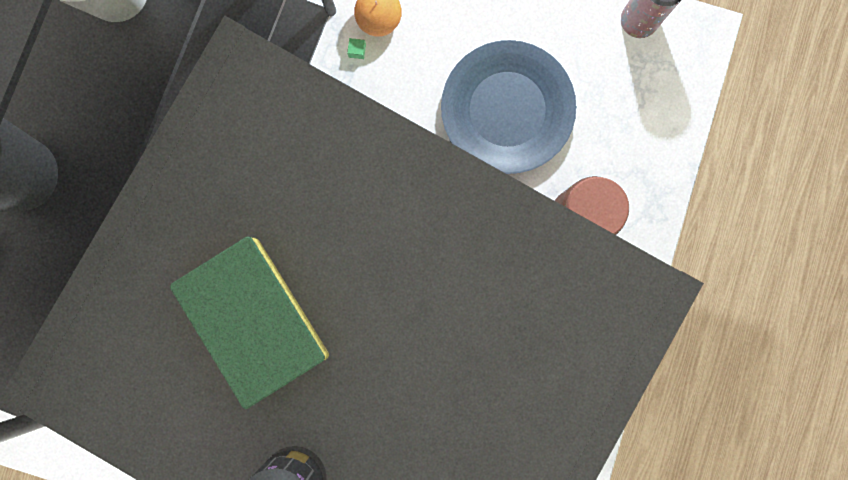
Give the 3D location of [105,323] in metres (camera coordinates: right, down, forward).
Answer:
(-0.224, 0.059, 0.578)

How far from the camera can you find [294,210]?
0.581 m

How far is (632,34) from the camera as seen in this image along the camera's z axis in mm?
1101

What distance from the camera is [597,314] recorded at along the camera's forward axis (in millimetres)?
574

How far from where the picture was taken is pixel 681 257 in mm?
1814

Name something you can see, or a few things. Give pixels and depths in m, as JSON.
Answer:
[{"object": "sponge", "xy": [249, 321], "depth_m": 0.549}]

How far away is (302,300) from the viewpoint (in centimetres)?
57.7

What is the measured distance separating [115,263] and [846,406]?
5.564 ft

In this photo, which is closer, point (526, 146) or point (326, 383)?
point (326, 383)

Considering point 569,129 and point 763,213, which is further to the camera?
point 763,213

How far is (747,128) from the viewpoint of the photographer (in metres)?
1.829

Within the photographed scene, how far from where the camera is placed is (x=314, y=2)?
1120 millimetres

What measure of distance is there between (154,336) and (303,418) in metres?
0.119

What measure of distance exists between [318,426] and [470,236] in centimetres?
16.9

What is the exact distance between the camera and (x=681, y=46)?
1.111 meters

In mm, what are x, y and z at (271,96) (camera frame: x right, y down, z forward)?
(-109, -102, 586)

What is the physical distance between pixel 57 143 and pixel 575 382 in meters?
0.455

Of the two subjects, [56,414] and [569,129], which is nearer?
[56,414]
